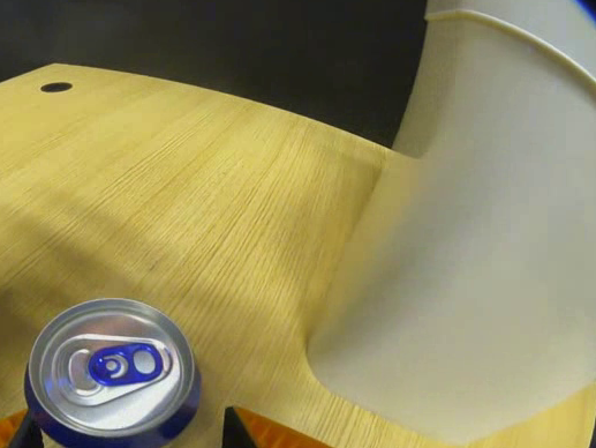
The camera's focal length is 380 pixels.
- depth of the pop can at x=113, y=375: 95 mm.
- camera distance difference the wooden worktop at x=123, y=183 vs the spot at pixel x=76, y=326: 246 mm.
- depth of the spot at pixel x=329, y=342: 230 mm.
